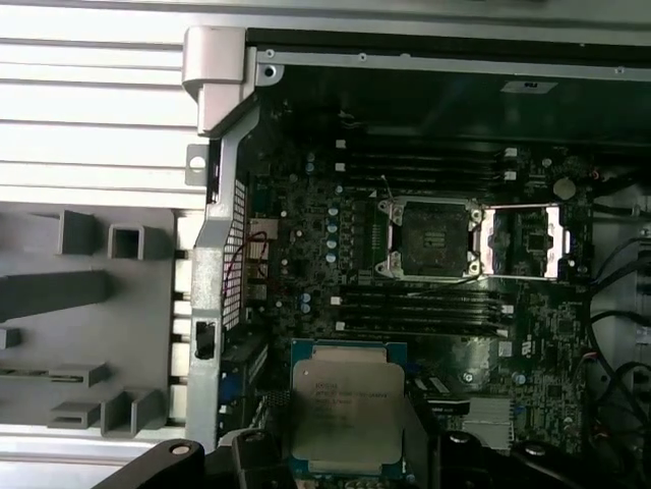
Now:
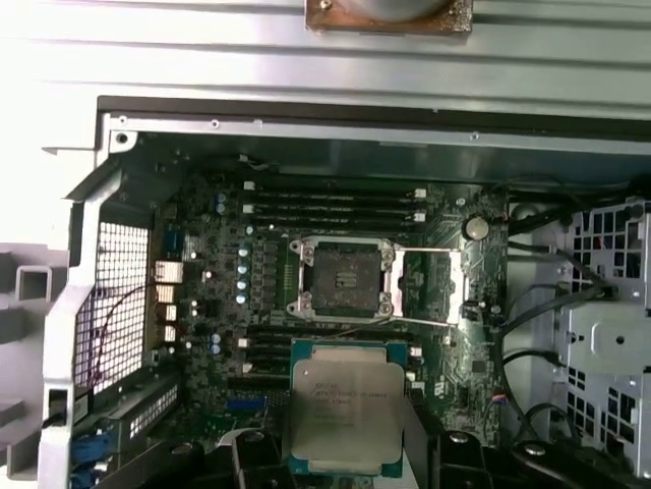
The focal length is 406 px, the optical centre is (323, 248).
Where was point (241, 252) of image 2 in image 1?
[331, 211]
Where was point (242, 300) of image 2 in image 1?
[333, 259]
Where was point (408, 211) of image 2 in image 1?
[495, 171]
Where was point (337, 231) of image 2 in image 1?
[424, 192]
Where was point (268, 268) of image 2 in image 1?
[356, 228]
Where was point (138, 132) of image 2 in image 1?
[285, 66]
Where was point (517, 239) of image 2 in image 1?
[600, 202]
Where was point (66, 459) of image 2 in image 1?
[215, 393]
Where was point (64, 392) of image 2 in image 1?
[211, 325]
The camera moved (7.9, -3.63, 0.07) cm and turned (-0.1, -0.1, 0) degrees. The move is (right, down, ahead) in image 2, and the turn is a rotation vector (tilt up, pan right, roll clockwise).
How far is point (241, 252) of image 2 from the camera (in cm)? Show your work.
Match in image 1: (331, 211)
Lens distortion: small
With the camera's turn undone = (331, 211) rotated by (0.1, 0.1, 0) degrees = (332, 210)
Disparity in x = 332 - 241 = 91 px
Pixels from centre = 332 - 323 = 9 px
Depth = (focal length * move right - pixels from centre * move ahead) / disparity = (406 * 7.9 - 9 * 0.07) / 91 = (3207.4 - 0.63) / 91 = 3206.77 / 91 = 35.2 cm
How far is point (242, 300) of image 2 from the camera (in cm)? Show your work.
Match in image 1: (333, 259)
Lens distortion: small
With the camera's turn undone = (333, 259) rotated by (0.1, 0.1, 0) degrees = (334, 258)
Disparity in x = 334 - 242 = 92 px
Pixels from centre = 334 - 323 = 11 px
Depth = (focal length * move right - pixels from centre * move ahead) / disparity = (406 * 7.9 - 11 * 0.07) / 92 = (3207.4 - 0.77) / 92 = 3206.63 / 92 = 34.9 cm
